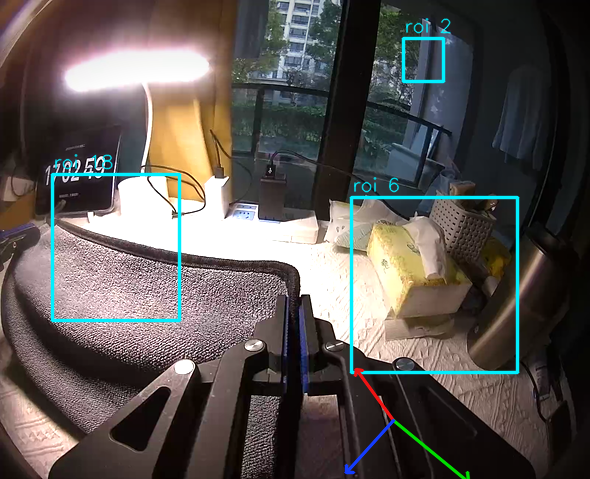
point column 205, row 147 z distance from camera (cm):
32.7
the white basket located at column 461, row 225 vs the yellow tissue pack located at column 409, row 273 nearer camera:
yellow tissue pack
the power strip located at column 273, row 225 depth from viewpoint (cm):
34.6
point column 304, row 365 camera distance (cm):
7.2
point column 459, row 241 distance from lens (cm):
29.0
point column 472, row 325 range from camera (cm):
22.4
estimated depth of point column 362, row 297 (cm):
26.8
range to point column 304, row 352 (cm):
7.7
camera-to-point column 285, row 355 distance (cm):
7.4
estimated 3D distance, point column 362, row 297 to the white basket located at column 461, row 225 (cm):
19.5
